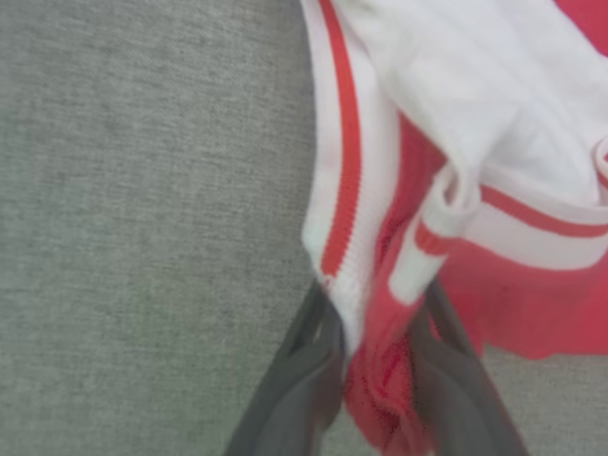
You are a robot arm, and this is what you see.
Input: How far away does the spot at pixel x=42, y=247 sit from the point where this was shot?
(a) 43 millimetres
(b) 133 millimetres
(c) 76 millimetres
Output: (b)
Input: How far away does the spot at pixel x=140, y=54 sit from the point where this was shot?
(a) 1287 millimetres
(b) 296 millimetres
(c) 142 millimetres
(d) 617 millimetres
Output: (c)
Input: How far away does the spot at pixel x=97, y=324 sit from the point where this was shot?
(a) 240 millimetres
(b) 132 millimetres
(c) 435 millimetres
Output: (b)
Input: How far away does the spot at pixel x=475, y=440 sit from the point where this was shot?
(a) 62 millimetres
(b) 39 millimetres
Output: (a)
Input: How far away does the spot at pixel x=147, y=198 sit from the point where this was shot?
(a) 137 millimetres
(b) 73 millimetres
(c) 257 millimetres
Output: (a)
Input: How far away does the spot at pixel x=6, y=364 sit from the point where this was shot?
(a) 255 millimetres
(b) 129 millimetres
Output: (b)
